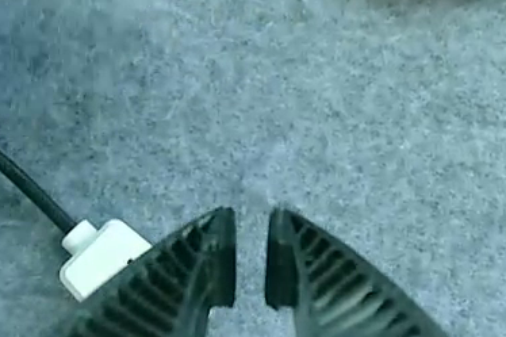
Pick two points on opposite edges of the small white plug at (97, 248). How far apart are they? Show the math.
Actual size ≈ 2.7 cm
Edges: (60, 278), (128, 225)
Size in the image = √((128 − 60)² + (278 − 225)²) = 86 px
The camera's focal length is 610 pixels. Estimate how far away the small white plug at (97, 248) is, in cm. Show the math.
Distance from the camera = focal length × actual size / size in the image = 610 × 2.7 / 86 = 19.2 cm
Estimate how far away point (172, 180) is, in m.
0.230
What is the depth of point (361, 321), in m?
0.097
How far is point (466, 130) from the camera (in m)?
0.254
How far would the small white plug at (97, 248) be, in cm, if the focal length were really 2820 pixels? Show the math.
Distance from the camera = focal length × actual size / size in the image = 2820 × 2.7 / 86 = 88.5 cm
